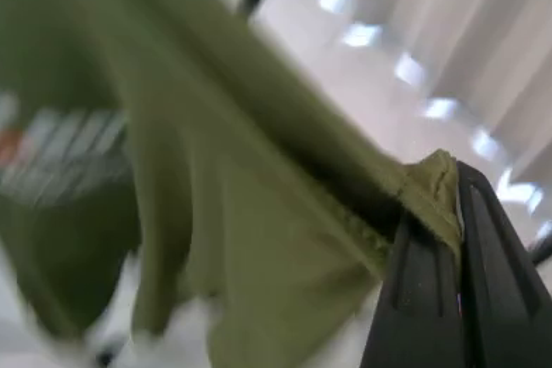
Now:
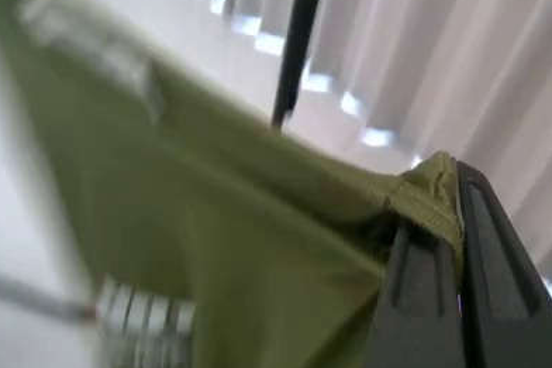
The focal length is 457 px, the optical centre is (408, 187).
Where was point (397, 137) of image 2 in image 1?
[383, 34]
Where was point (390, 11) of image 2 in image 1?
out of view
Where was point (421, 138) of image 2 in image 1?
[409, 36]
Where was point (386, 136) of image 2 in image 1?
[370, 34]
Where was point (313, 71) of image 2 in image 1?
out of view
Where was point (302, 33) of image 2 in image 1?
out of view
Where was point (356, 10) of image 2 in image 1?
out of view
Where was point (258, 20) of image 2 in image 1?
out of view
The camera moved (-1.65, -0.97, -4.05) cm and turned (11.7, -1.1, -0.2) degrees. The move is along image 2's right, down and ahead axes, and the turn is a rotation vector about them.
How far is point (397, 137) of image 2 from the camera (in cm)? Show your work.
Same point in image 1: (383, 34)
Lens distortion: small
With the camera's turn undone = (383, 34) rotated by (-11.7, 1.1, 0.2) degrees = (393, 132)
Disparity in y = 132 - 137 = -5 px, too small to triangulate
Estimated depth ≈ 183.9 cm
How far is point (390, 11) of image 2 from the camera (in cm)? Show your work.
Same point in image 1: out of view, so can't triangulate
Estimated depth ≈ 161.2 cm
